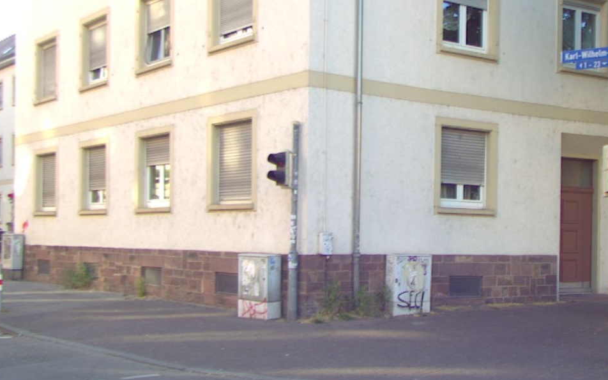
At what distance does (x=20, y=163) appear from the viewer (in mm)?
19247

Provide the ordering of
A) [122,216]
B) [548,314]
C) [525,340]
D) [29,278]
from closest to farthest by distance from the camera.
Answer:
[525,340] < [548,314] < [122,216] < [29,278]

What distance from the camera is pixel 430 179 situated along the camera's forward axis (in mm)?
11962

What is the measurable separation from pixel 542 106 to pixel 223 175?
22.0ft

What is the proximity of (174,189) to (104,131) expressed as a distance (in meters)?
3.30

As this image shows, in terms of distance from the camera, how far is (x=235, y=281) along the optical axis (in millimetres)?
12125

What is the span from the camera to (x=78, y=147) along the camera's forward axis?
54.7ft

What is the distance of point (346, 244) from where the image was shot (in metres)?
11.1

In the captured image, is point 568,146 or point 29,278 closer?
point 568,146

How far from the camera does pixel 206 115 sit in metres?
12.9

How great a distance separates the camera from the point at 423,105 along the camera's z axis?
470 inches

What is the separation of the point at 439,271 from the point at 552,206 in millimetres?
3086

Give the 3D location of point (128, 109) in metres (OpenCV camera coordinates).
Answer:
(-4.00, -1.76, 15.06)

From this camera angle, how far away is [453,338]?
9.15 meters

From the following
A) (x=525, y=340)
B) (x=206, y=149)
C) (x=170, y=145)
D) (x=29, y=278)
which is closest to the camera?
(x=525, y=340)

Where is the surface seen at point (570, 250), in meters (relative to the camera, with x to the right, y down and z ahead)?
(6.06, 1.32, 13.98)

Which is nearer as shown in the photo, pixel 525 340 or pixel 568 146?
pixel 525 340

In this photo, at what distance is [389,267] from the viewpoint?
37.0 ft

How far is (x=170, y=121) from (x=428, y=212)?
5842mm

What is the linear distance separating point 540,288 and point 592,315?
64.9 inches

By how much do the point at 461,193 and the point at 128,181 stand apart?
24.9 ft

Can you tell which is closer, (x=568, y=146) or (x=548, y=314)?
(x=548, y=314)

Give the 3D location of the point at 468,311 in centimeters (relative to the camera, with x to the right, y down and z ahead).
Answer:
(297, 211, 1114)
